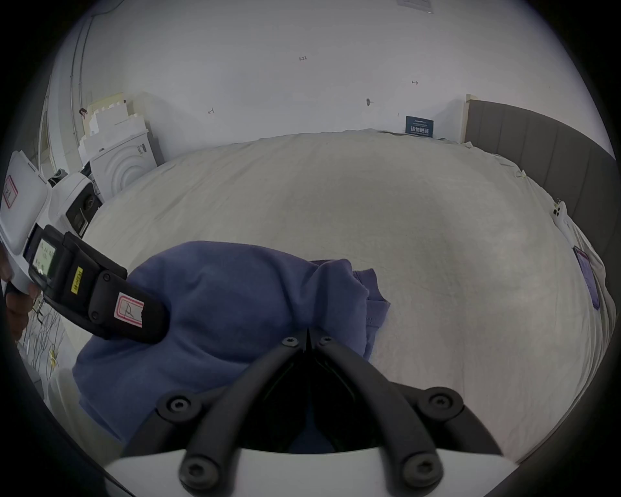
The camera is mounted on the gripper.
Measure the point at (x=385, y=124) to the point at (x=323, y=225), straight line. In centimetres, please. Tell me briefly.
About 99.4 cm apart.
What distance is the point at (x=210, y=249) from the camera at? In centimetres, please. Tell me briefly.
Approximately 13.6 cm.
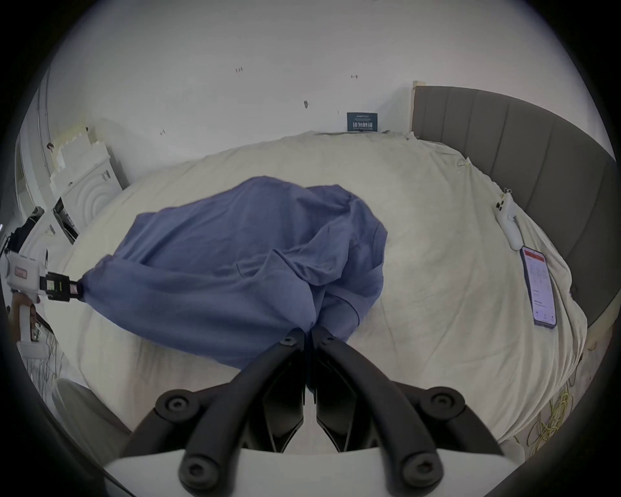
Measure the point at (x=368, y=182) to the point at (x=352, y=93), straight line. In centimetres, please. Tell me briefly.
About 78.8 cm apart.
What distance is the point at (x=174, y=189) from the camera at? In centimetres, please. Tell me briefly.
Approximately 52.9 cm.
